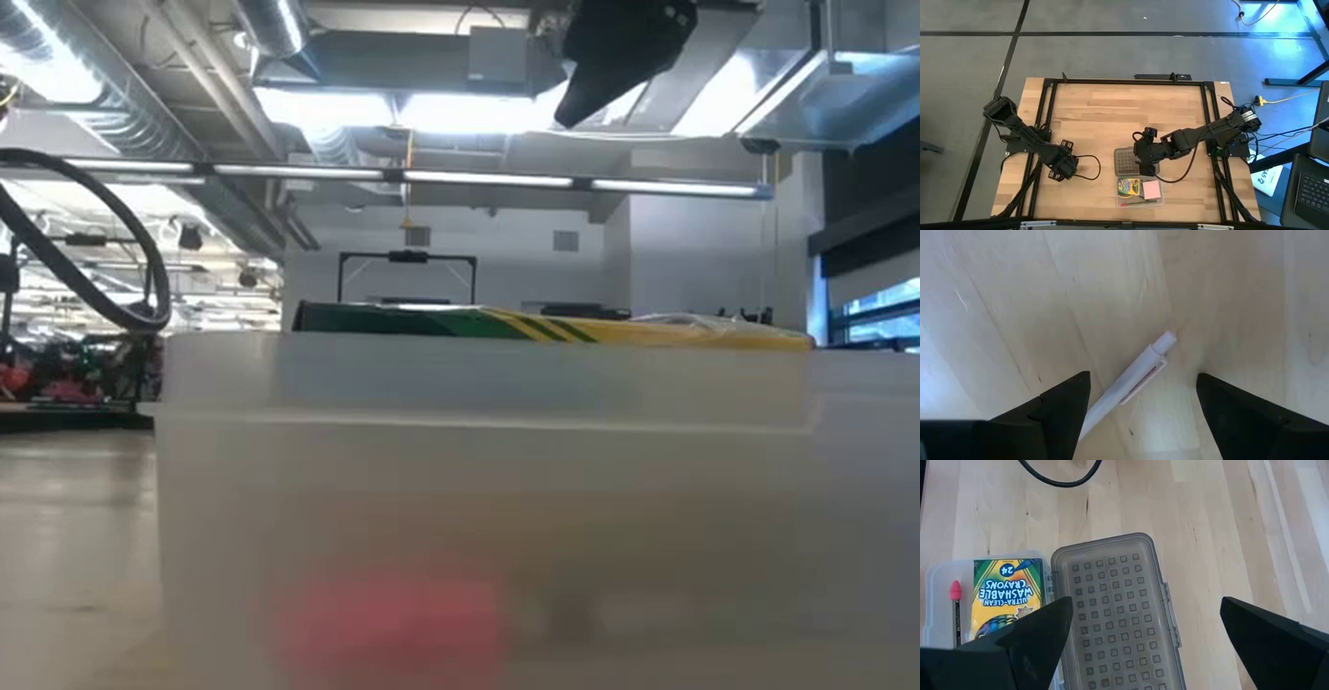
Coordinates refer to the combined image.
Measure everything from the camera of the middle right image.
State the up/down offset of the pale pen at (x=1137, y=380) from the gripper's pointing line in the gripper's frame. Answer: 0.3 centimetres up
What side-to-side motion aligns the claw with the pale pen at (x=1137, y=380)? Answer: 0.4 centimetres to the left
